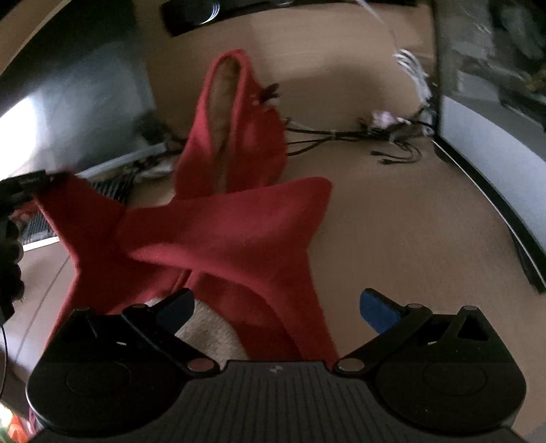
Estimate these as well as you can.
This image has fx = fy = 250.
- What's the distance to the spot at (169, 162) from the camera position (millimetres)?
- 503 mm
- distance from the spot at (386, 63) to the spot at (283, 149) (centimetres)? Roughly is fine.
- 27 cm
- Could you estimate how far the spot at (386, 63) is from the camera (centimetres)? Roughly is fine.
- 38 cm
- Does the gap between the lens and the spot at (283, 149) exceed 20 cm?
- yep
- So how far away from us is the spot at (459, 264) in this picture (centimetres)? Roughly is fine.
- 22 cm
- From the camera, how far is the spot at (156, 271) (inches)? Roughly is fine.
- 11 in
